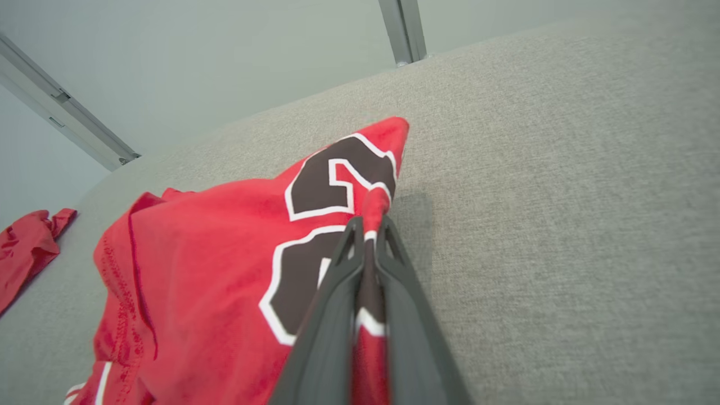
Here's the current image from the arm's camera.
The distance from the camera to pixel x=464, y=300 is 133mm.
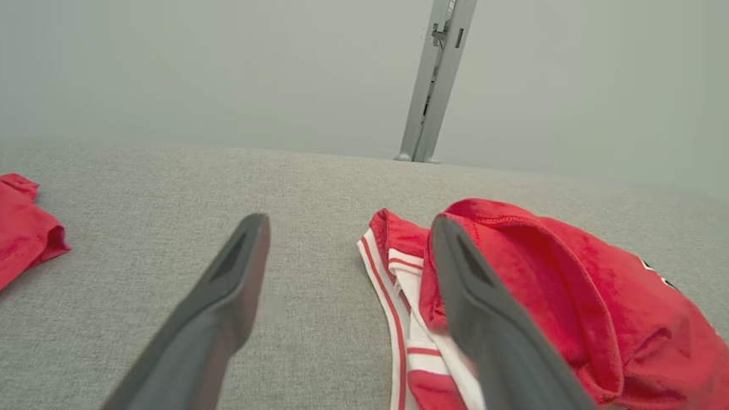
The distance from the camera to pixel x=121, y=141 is 448mm.
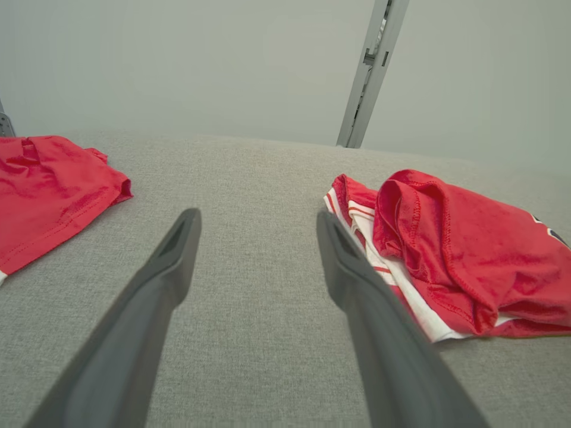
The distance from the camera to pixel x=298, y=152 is 458mm.
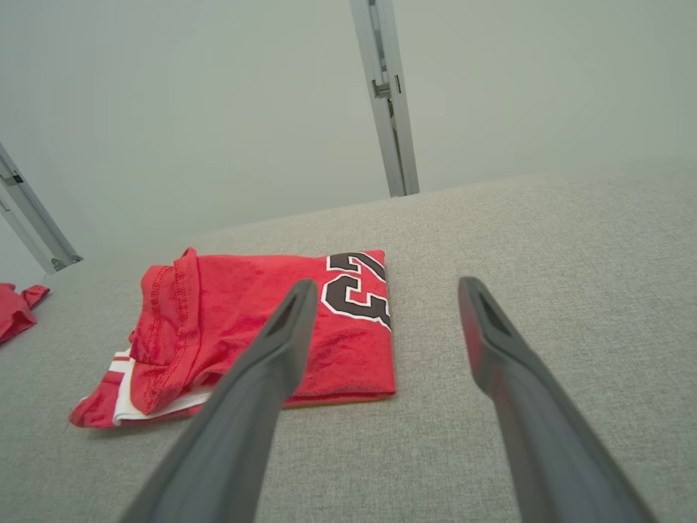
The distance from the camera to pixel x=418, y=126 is 782mm.
